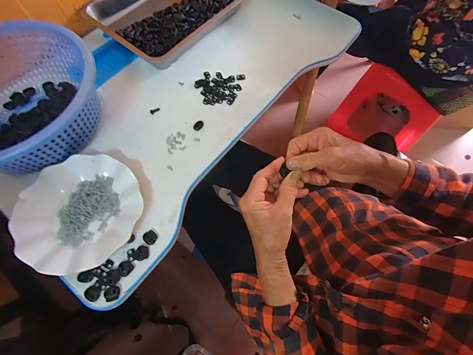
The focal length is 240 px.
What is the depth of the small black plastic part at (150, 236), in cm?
37.3
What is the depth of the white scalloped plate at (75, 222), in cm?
37.9
